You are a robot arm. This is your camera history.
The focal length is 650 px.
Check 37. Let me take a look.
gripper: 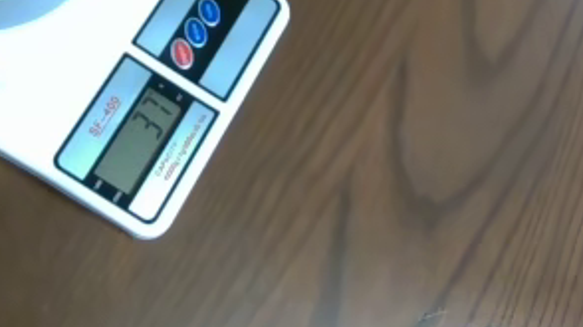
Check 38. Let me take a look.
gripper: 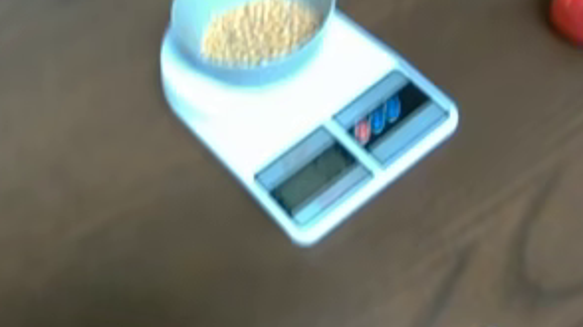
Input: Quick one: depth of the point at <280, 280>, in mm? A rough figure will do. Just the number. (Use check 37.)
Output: 319
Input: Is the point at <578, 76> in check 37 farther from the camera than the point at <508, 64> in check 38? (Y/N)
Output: N
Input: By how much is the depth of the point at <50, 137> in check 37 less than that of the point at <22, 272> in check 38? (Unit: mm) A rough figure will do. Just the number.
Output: 173
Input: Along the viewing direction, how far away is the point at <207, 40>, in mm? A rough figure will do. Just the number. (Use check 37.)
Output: 328
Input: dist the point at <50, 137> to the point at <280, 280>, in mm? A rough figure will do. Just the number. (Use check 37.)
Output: 130
